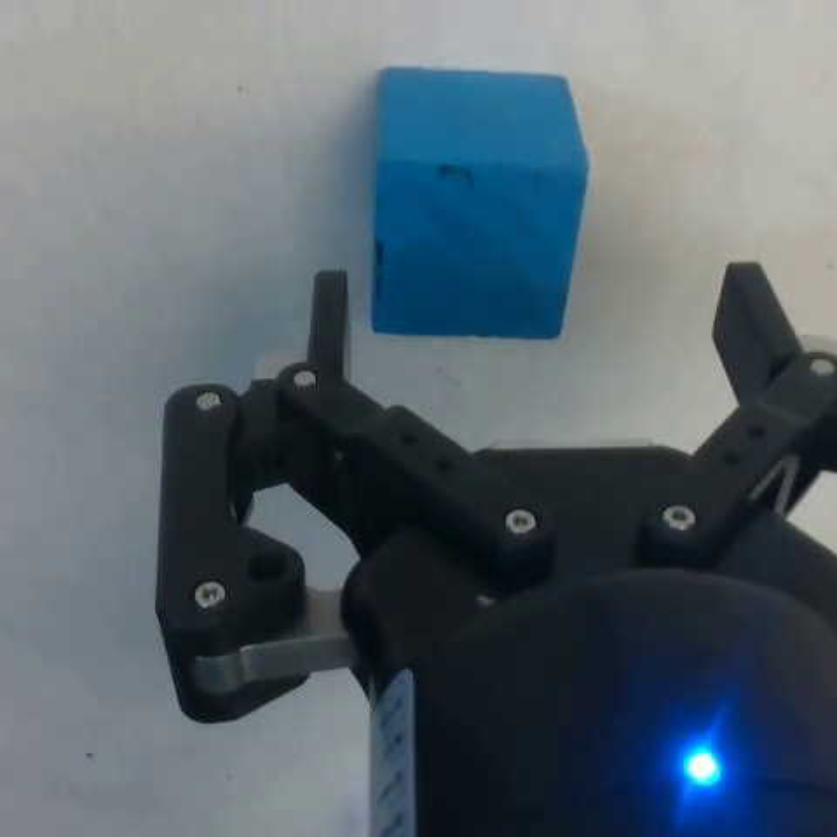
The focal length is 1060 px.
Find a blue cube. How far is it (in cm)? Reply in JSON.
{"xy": [473, 201], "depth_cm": 24.8}
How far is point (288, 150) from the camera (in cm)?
29.4
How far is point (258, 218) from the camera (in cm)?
30.9
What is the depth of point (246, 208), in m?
0.307
